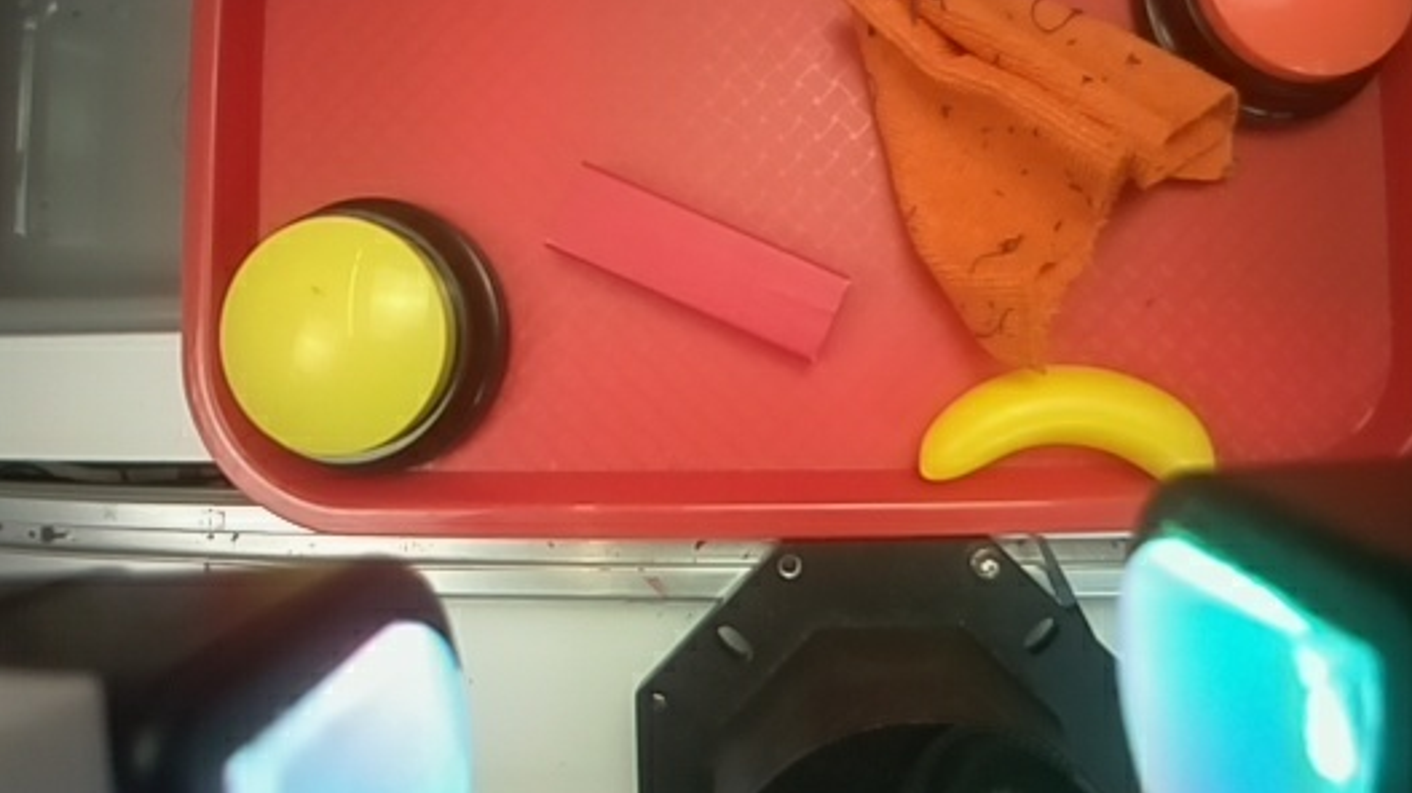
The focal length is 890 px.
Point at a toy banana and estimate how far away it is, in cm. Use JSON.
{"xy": [1067, 421], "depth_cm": 26.4}
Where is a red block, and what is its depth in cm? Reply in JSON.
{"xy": [697, 263], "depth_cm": 27.1}
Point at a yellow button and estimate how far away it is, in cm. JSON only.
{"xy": [338, 333], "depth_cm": 24.7}
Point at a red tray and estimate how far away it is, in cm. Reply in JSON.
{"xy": [526, 462], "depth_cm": 28.1}
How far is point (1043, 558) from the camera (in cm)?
27.9
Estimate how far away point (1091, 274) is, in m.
0.28
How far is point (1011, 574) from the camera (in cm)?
27.5
